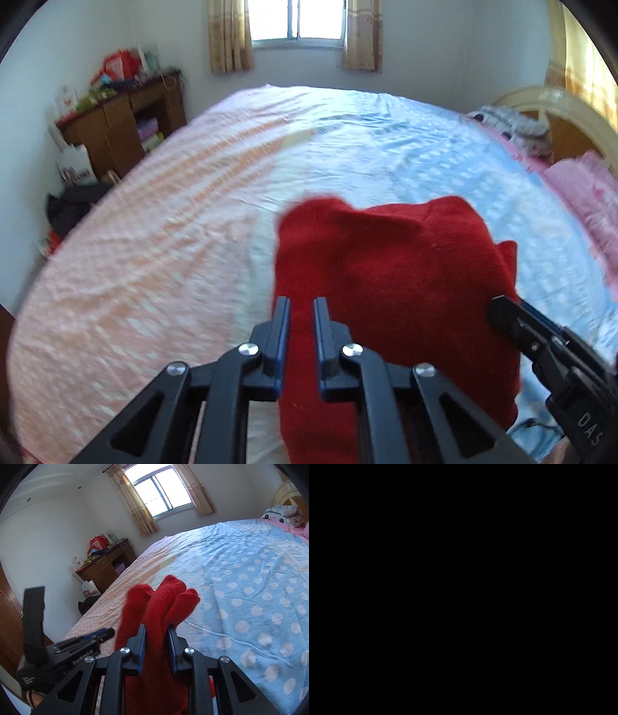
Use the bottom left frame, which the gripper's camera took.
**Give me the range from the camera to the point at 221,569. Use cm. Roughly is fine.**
About 36 centimeters.

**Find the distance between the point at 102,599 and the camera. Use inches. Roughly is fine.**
About 23 inches.

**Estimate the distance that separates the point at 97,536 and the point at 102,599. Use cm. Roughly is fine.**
About 206 centimeters.

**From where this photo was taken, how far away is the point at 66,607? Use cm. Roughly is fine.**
About 157 centimeters.

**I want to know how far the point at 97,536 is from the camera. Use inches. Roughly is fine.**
About 78 inches.

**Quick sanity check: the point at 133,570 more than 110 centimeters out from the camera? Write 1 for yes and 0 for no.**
0

